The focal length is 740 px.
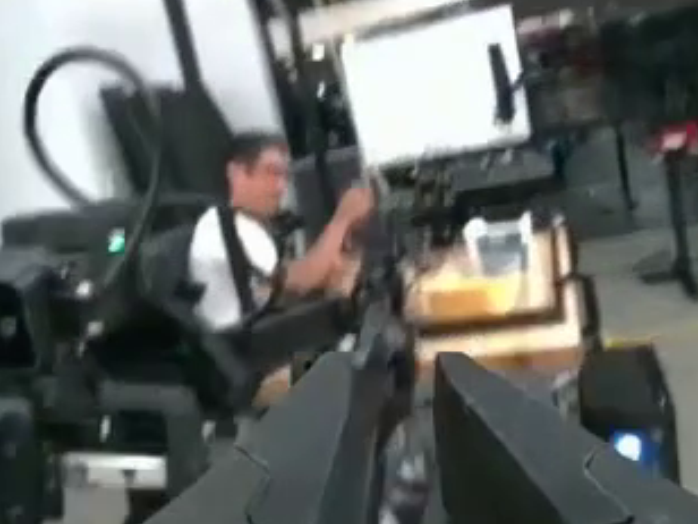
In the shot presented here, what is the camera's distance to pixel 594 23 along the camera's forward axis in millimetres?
4663

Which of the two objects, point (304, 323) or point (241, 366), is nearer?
point (241, 366)

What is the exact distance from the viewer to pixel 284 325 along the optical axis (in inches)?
20.95

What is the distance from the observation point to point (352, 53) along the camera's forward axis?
14.550ft

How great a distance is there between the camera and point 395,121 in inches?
171.70

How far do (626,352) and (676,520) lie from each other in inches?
91.14

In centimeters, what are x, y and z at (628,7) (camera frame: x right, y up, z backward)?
(173.9, 157.7, -459.2)

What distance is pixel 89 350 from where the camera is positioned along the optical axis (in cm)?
33.8

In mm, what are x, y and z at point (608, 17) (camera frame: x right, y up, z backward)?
(1625, 1534, -4633)

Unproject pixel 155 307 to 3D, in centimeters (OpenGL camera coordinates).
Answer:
(-10.2, -2.4, -38.6)

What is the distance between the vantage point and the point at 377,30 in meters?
4.891

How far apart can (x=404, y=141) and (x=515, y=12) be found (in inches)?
49.15

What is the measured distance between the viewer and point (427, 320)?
180.3 cm

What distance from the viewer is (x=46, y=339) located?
0.306m

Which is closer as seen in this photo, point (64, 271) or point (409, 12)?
point (64, 271)

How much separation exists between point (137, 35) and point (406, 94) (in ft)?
5.119

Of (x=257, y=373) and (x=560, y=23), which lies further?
(x=560, y=23)

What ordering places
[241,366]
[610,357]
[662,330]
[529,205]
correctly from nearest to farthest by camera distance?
[241,366] < [610,357] < [529,205] < [662,330]

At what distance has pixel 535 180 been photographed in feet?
9.238

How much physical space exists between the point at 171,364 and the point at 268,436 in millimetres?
341

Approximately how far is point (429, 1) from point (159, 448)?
16.261 feet

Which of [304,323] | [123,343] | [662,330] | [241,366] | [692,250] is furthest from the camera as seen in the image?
[692,250]

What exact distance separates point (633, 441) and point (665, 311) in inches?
81.87
